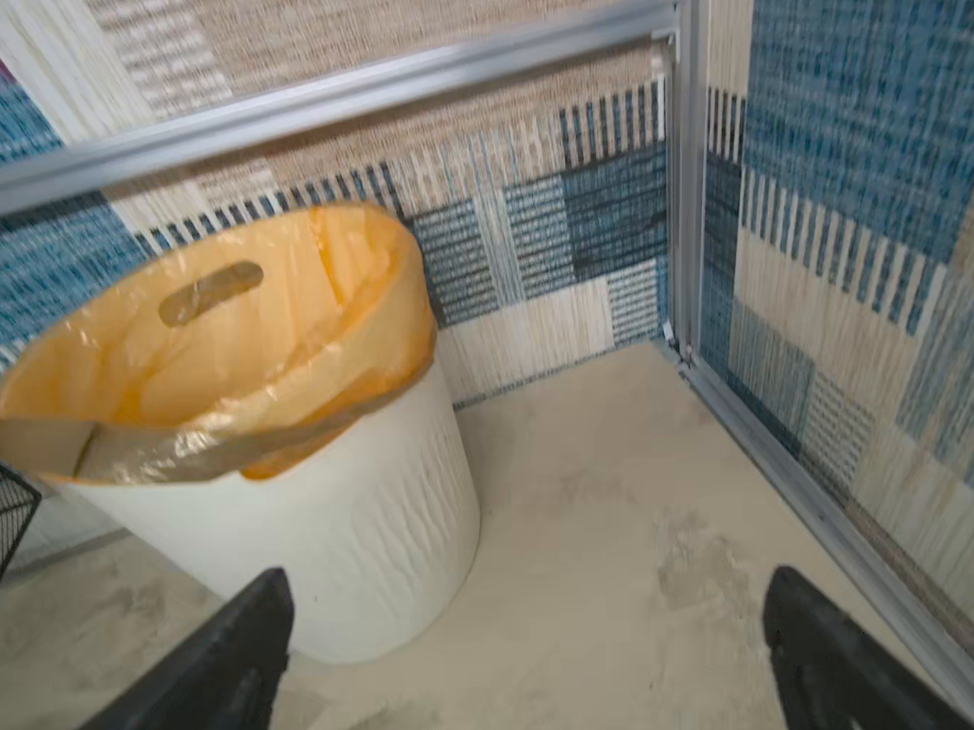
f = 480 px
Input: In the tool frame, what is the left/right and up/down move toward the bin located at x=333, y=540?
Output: left 132 mm, down 171 mm
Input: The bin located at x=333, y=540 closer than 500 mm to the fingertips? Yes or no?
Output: yes
